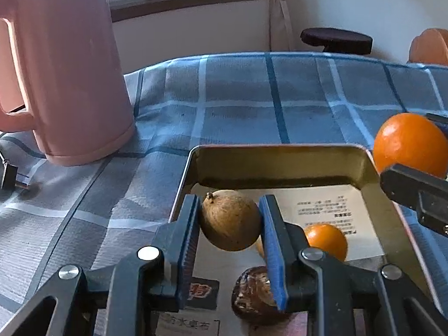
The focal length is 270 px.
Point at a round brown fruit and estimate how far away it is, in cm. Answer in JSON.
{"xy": [231, 220], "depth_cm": 10.2}
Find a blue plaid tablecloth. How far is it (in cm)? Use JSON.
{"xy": [267, 94], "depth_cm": 37.4}
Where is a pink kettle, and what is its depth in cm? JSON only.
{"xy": [58, 63], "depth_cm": 23.6}
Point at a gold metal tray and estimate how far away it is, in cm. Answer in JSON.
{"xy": [280, 158], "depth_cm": 22.3}
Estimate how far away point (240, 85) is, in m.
0.383
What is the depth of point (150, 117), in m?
0.365
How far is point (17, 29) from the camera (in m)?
0.202
